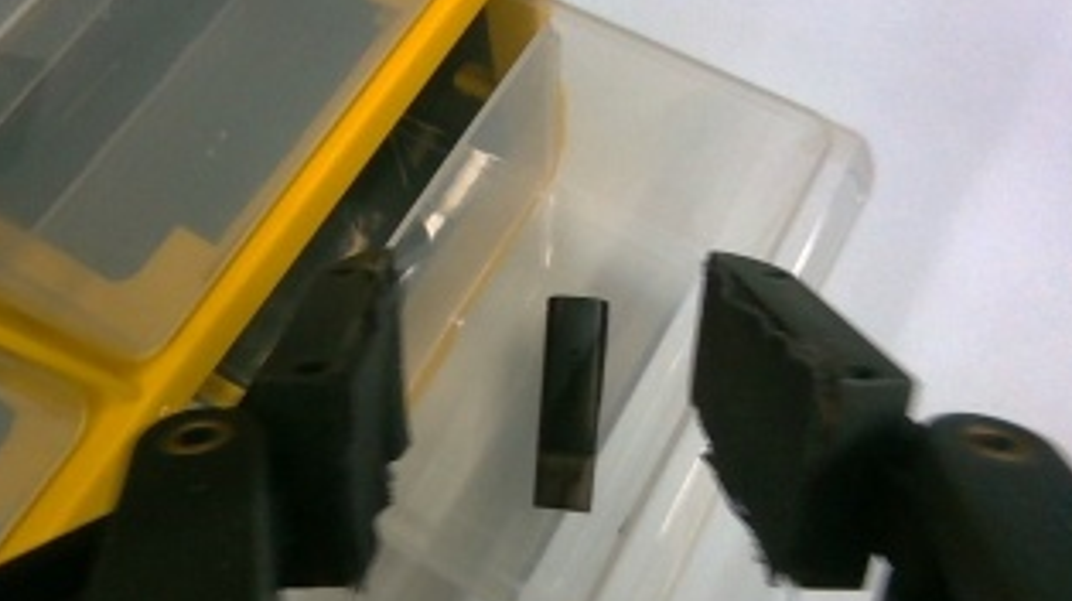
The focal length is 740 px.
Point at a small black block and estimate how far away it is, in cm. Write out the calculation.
Pixel: (571, 404)
Edges: (563, 510), (578, 299)
Size in pixels = sqrt((578 - 563)^2 + (510 - 299)^2) = 212 px
Physical size: about 5.8 cm
Distance = focal length * physical size / size in pixels = 740 * 5.8 / 212 = 20.2 cm
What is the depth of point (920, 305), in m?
0.24
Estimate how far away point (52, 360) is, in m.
0.12
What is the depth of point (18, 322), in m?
0.13
